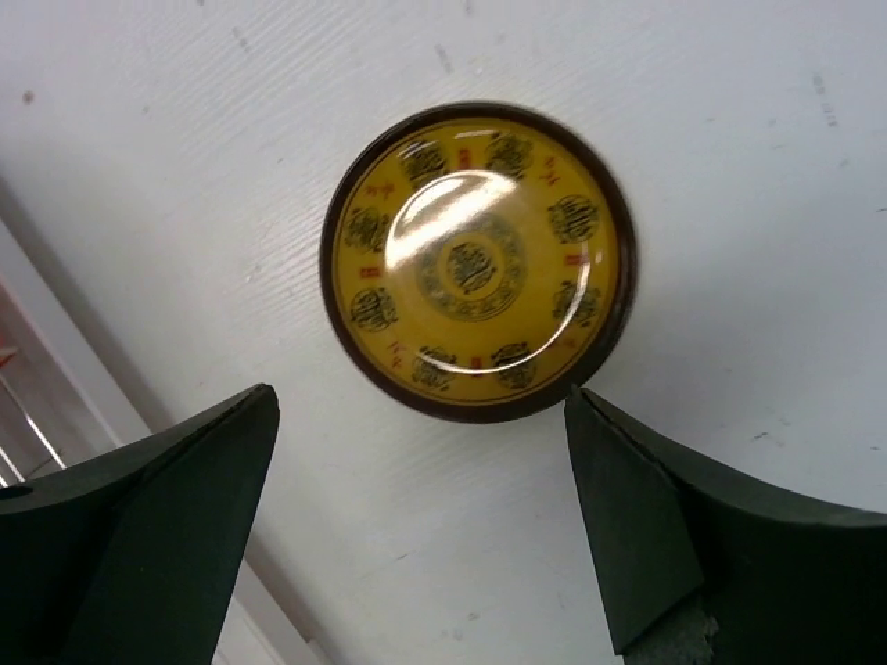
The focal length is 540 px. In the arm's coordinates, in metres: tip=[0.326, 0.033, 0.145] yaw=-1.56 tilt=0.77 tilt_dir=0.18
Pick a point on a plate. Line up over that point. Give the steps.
Plate: pixel (478, 263)
Going straight down, the gripper lands at: (473, 342)
Offset right in the picture ≈ 0.002 m
Offset up in the picture ≈ 0.039 m
Picture right, in the arm's axes = (cos(yaw), sin(yaw)) = (cos(-1.56), sin(-1.56)) = (0.011, -1.000)
Picture up, in the arm's axes = (-sin(yaw), cos(yaw)) = (1.000, 0.011)
Move = offset right × picture right + offset up × picture up = 0.002 × (0.011, -1.000) + 0.039 × (1.000, 0.011) = (0.039, -0.002) m
Target = tip + move = (0.326, 0.033) + (0.039, -0.002) = (0.365, 0.031) m
Distance to move = √(0.039² + (-0.002)²) = 0.039 m
Lined up before the move (within 0.02 m)? 0.039 ≥ 0.02, so no
